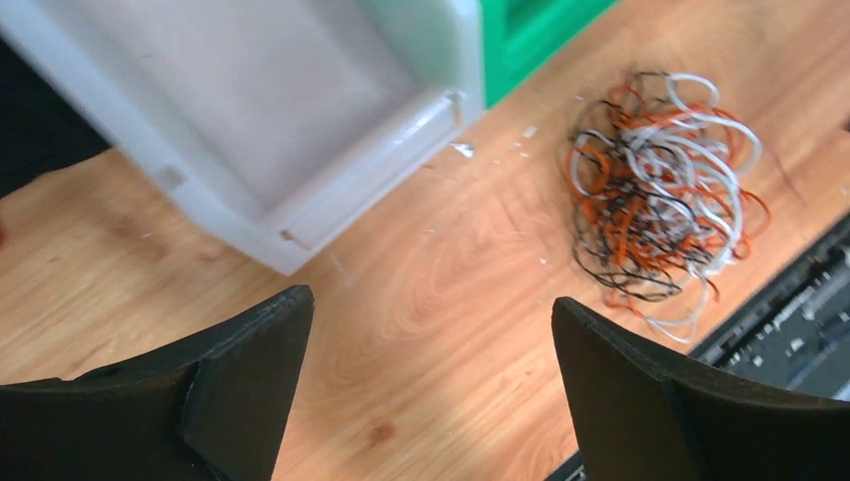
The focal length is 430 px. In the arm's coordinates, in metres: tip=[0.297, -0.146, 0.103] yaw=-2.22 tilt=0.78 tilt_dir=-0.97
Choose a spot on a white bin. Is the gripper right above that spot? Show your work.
White bin: pixel (279, 104)
Going straight down, the gripper lands at: (382, 254)
Gap right in the picture ≈ -0.051 m
Gap up in the picture ≈ 0.076 m
Picture right, in the arm's axes = (cos(yaw), sin(yaw)) = (cos(-2.22), sin(-2.22)) = (-0.605, -0.797)
Picture up, in the arm's axes = (-sin(yaw), cos(yaw)) = (0.797, -0.605)
Move = gap right · picture right + gap up · picture up = -0.051 · (-0.605, -0.797) + 0.076 · (0.797, -0.605) = (0.091, -0.005) m
New position = tip + move = (0.297, -0.146) + (0.091, -0.005) = (0.388, -0.151) m
Distance to move = √(0.091² + (-0.005)²) = 0.091 m
Lined up (within 0.02 m)? 0.091 ≥ 0.02, so no
